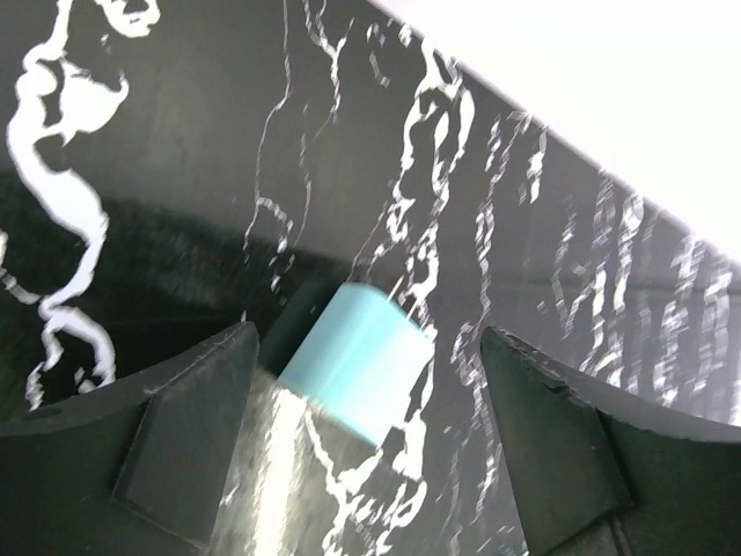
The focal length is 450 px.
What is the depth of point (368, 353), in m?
0.15
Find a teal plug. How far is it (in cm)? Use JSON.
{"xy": [359, 364], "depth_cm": 15.2}
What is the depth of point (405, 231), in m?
0.20
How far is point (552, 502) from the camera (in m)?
0.09
